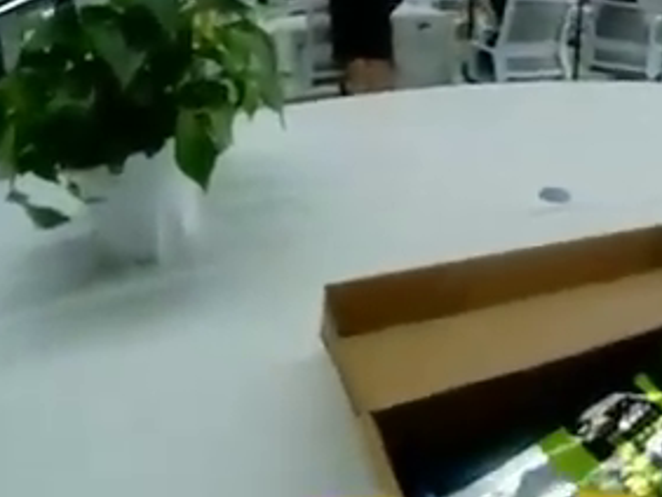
> How much more distant than the surface at (372,261) is the surface at (639,116)? I need it in millimetres.
315 millimetres
> At what distance from the camera does the surface at (613,324) appear? I need it in millimetres.
244 millimetres
> Can you measure the surface at (149,151) to the surface at (639,116)? I need it in millimetres.
845 millimetres
> Camera-to-surface at (656,268) range? I need it in millimetres.
369 millimetres
> Which one's further back, the surface at (149,151) or the surface at (437,338)?
the surface at (149,151)
